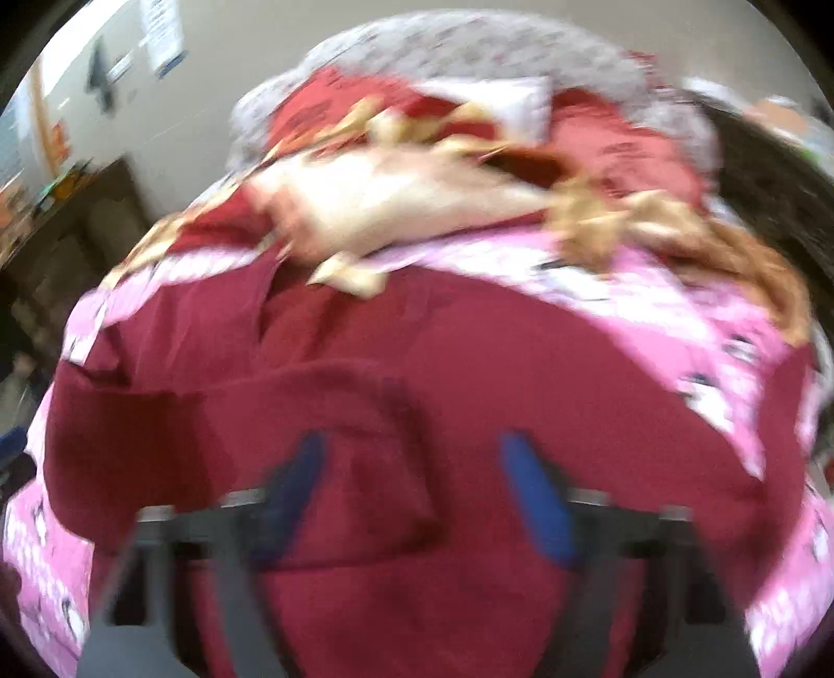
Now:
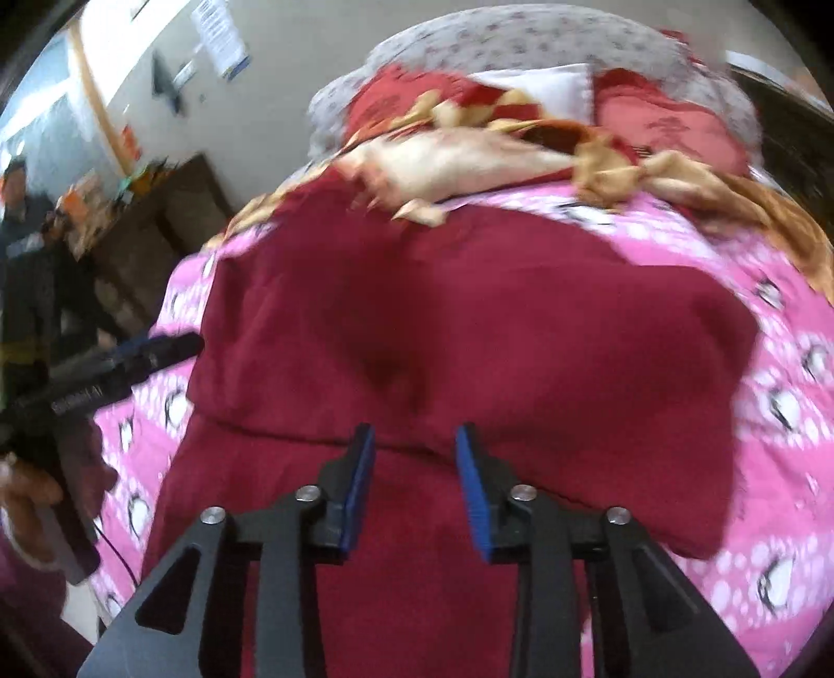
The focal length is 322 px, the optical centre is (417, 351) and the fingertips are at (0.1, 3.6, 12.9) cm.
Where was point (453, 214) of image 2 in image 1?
[394, 278]
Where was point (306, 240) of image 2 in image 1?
[198, 310]
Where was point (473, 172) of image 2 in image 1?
[421, 214]
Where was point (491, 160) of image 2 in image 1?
[445, 198]
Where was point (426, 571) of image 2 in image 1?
out of view
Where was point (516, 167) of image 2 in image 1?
[478, 207]
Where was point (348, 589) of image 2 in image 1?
out of view
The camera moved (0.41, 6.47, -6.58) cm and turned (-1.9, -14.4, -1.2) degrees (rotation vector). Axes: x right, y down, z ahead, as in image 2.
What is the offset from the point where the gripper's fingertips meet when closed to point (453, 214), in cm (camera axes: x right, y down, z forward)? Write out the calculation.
Match in image 1: (394, 278)
Lens distortion: too large to triangulate
Estimated depth ~ 24.9 cm
Right of the camera ~ 3.0 cm
Down from the camera ~ -11.4 cm
Offset = (right, down, depth) - fingertips = (3.0, -11.4, 24.9) - (0.1, 3.6, 12.9) = (2.9, -15.0, 12.0) cm
Would closing now pinch that exact spot? no
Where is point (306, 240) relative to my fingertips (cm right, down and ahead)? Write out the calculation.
Match in image 1: (198, 310)
Lens distortion: significant, but it mostly cancels in the depth
With the camera's turn undone = (198, 310) rotated by (1.9, 14.4, 1.2) degrees = (301, 301)
Disparity in y = 301 - 240 = 61 px
Pixels from centre = 301 - 351 = -50 px
Depth = (focal length * move down - pixels from centre * move ahead) / disparity = (322 * 6.47 - (-50) * (-6.58)) / 61 = (2083.34 - 329) / 61 = 1754.34 / 61 = 28.8 cm
Right of the camera ~ -10.8 cm
Down from the camera ~ -10.7 cm
Offset = (right, down, depth) - fingertips = (-10.8, -10.7, 28.8) - (0.1, 3.6, 12.9) = (-10.9, -14.3, 15.9) cm
Would closing now pinch that exact spot? no
